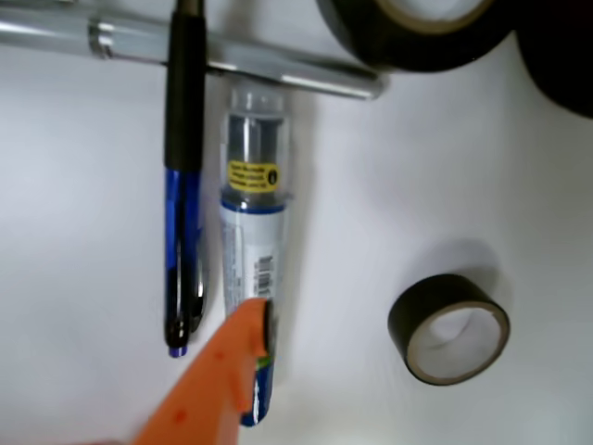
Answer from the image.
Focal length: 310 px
point (337, 180) z-depth (centimetres):
11.5
point (314, 262) to point (123, 309) straight line (centimetres):
7.5
depth to point (384, 338) (centimetres):
15.0
depth difference (point (314, 262) farther than point (246, 267)) (centimetres):
2.8
farther object (point (237, 265) | point (123, 309)):
point (123, 309)
